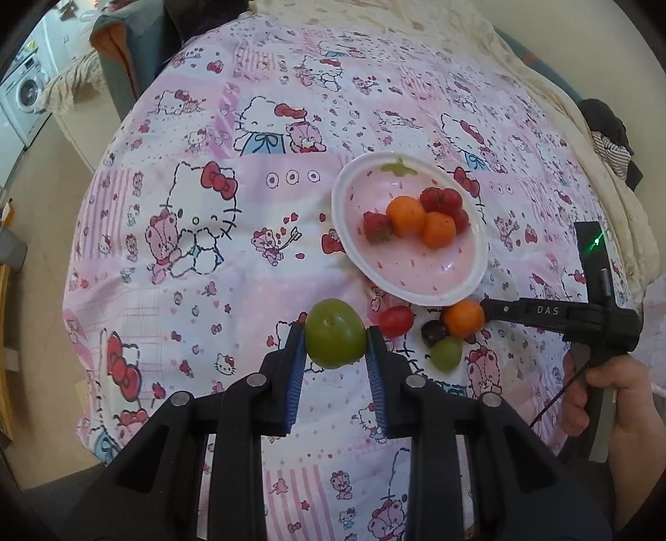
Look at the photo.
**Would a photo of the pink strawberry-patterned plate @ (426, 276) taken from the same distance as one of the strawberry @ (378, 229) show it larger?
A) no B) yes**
B) yes

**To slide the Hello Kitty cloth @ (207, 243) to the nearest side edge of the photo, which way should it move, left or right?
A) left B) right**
A) left

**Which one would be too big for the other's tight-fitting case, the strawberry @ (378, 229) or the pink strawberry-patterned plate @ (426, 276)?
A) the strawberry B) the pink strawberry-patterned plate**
B) the pink strawberry-patterned plate

